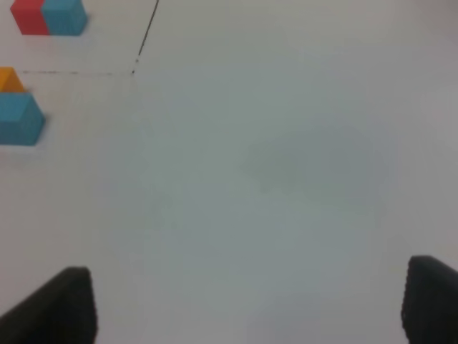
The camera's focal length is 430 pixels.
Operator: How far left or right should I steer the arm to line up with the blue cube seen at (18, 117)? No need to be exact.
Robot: 8 inches to the left, approximately.
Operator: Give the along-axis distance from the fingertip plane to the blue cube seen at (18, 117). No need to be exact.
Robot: 13 inches.
